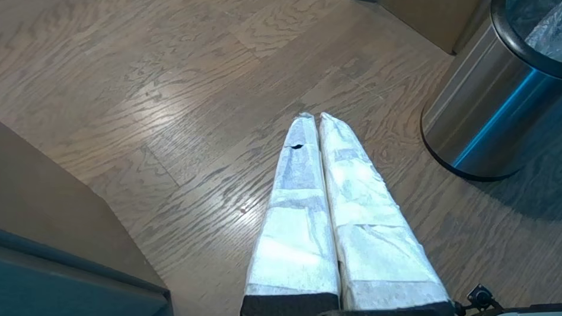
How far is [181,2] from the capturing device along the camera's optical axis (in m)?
1.009

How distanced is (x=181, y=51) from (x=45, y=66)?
1.086 feet

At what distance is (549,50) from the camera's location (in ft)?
1.691

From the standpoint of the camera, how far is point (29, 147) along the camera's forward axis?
0.567m

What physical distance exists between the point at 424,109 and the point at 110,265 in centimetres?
65.7

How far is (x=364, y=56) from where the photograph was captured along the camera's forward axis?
0.915 meters

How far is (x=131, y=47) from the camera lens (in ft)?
3.113

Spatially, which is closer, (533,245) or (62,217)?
(62,217)

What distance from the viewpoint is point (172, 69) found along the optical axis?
91.5 centimetres

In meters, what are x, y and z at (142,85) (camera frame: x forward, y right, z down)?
(0.897, -0.323, -0.169)

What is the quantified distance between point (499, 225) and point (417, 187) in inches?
6.55

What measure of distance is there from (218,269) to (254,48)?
52.2cm

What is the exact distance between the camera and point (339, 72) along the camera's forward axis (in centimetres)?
89.8

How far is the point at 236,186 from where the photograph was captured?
2.577 feet

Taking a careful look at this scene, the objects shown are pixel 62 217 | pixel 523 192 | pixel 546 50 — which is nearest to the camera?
pixel 62 217

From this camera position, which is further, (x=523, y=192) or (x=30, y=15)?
(x=30, y=15)

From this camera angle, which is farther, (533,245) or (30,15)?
(30,15)

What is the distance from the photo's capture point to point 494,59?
0.546 metres

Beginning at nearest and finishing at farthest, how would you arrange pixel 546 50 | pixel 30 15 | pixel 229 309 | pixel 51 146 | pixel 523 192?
pixel 546 50, pixel 229 309, pixel 523 192, pixel 51 146, pixel 30 15

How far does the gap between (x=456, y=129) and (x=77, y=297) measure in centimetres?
63.6

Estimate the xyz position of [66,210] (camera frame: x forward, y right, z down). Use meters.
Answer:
(0.492, -0.273, 0.067)

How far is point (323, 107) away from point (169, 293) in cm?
48.9

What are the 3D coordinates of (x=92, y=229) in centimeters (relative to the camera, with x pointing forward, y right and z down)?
(53.3, -26.0, 9.8)
